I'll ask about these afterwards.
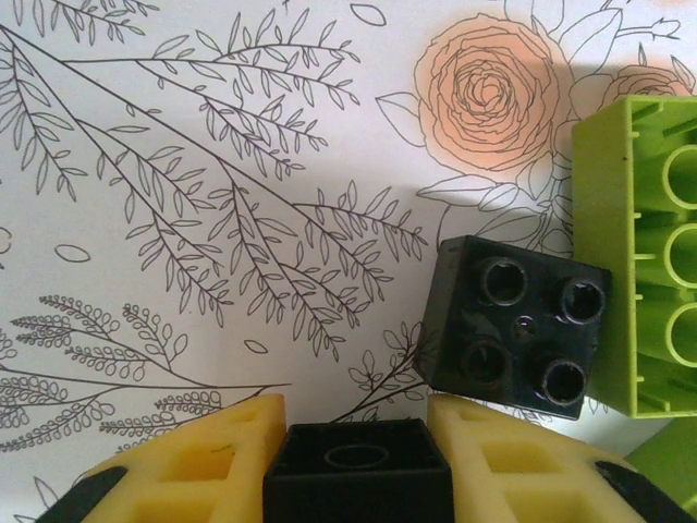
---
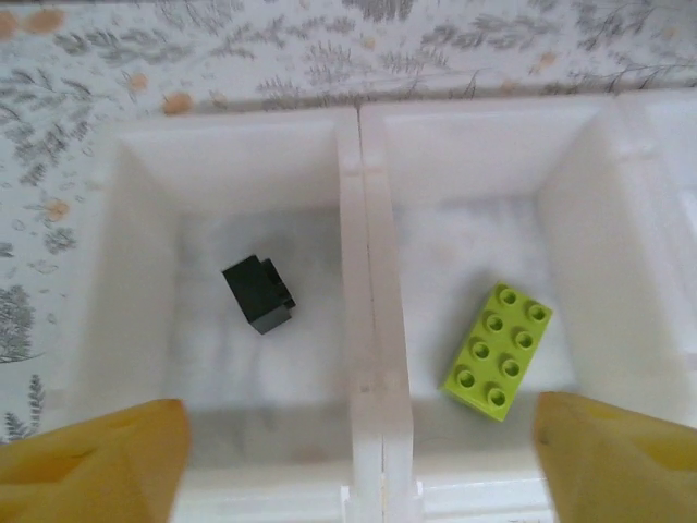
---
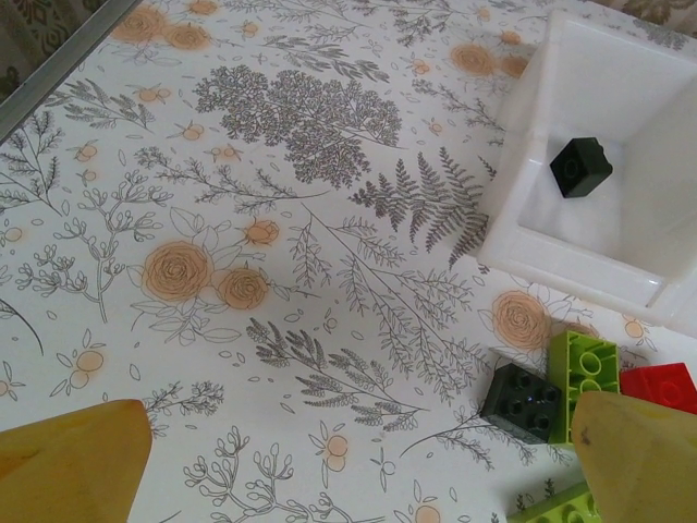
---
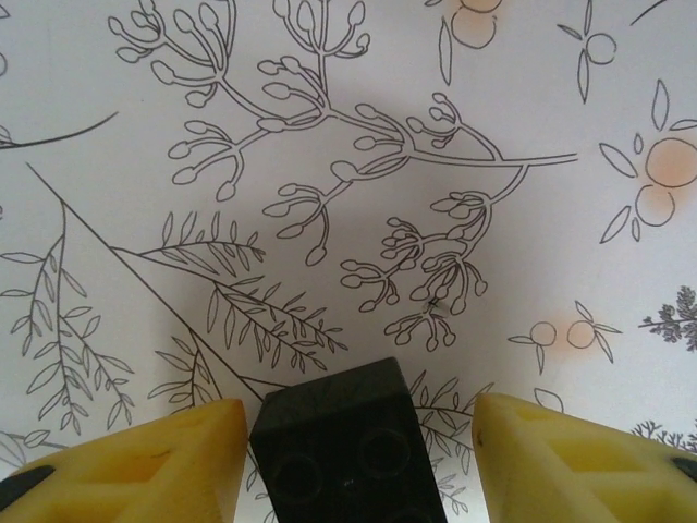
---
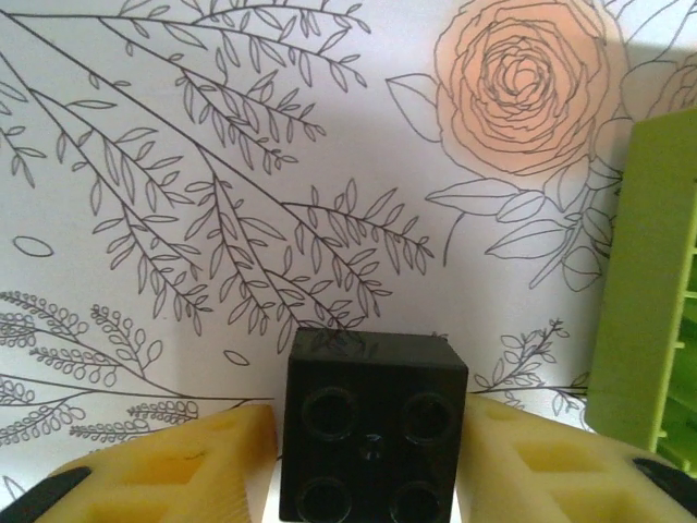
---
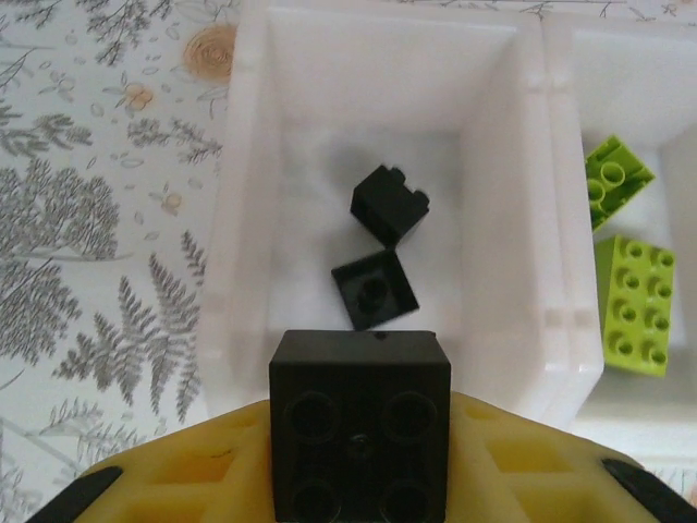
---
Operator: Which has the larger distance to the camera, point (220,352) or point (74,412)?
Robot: Point (74,412)
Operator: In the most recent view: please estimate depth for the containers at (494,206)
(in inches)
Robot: 7.3 inches
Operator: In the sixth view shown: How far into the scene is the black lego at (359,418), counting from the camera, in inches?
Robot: 3.0 inches
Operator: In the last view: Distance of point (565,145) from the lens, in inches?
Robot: 6.2 inches
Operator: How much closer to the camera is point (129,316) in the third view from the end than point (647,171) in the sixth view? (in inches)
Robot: 4.8 inches
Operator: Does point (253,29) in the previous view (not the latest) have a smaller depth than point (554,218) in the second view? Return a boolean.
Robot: True
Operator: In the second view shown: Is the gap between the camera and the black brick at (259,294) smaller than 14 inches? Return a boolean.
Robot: True
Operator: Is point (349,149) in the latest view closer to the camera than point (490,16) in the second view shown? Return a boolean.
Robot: True
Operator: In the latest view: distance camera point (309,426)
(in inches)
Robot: 3.1 inches
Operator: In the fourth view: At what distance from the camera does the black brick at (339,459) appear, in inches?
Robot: 3.1 inches
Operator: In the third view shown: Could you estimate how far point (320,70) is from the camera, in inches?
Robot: 13.5 inches
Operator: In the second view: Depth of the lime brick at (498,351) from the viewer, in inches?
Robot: 8.3 inches
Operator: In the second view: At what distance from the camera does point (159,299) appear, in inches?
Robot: 8.9 inches
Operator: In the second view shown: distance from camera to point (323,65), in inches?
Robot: 12.2 inches
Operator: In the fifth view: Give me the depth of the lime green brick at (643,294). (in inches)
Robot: 3.1 inches
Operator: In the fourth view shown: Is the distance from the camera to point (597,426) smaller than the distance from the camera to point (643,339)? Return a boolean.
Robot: True
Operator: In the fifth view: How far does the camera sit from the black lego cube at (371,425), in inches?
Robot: 3.1 inches
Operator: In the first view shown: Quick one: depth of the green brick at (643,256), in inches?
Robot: 3.5 inches
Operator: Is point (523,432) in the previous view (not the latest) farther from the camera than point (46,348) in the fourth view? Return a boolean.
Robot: False
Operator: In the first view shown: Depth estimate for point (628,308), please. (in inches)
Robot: 3.3 inches
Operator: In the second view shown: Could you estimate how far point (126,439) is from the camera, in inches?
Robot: 2.9 inches
